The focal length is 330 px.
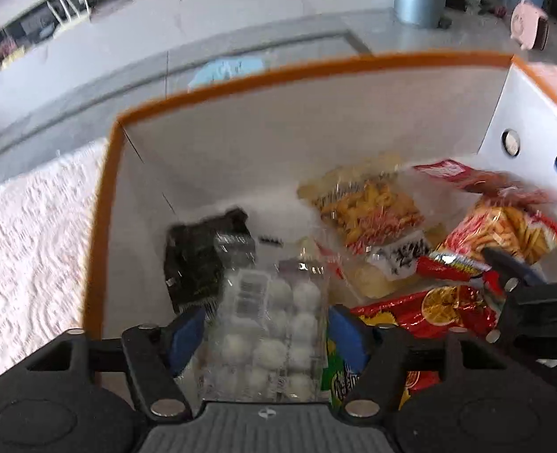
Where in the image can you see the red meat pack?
(482, 178)

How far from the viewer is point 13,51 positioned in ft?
3.702

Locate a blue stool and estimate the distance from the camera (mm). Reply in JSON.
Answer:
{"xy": [225, 68], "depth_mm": 856}

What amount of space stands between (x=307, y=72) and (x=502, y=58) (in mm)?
154

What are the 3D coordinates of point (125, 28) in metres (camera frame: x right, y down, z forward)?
(-0.654, -0.866, 1.134)

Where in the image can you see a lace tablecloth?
(13, 247)

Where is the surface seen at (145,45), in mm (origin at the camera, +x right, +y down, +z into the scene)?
(-590, -816, 1236)

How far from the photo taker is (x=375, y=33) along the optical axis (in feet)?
3.838

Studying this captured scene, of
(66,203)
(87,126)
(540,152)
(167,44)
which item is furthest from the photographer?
(167,44)

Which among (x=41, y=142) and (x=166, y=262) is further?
(x=41, y=142)

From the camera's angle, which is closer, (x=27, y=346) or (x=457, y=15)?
(x=27, y=346)

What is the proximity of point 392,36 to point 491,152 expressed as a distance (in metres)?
1.196

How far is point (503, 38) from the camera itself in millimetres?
1145

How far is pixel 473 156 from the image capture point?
0.837 feet

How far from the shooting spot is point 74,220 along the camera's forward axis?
0.886 feet

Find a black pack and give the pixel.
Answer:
(199, 260)

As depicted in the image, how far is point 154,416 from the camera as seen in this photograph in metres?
0.054

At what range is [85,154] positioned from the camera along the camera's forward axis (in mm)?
320

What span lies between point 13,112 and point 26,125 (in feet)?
0.528

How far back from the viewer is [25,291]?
235 mm

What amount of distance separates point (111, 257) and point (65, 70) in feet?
5.137
